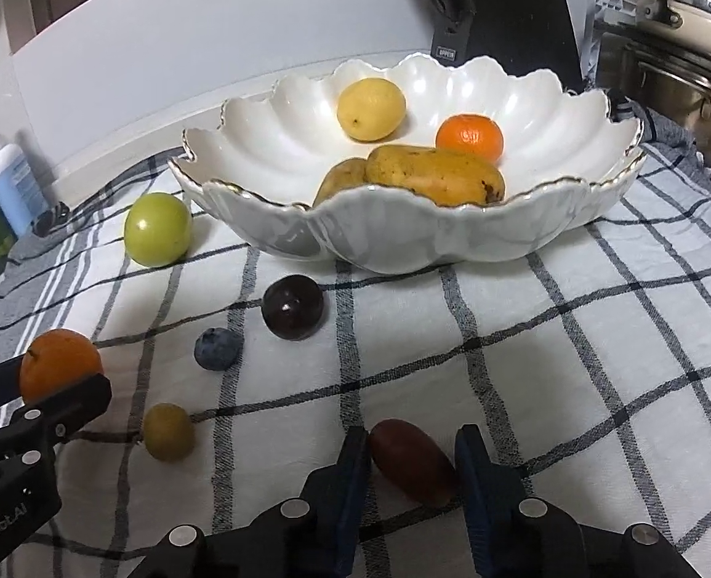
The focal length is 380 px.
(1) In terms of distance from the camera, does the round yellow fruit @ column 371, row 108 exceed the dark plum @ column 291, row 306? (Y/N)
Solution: Y
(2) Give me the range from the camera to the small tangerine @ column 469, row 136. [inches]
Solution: 9.0 in
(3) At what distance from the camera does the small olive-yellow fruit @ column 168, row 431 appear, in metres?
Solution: 0.128 m
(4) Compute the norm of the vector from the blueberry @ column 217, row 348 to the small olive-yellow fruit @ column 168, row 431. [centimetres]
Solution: 4.4 cm
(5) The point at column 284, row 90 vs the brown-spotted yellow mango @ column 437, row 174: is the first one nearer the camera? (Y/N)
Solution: N
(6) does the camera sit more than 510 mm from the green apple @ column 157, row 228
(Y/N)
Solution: N
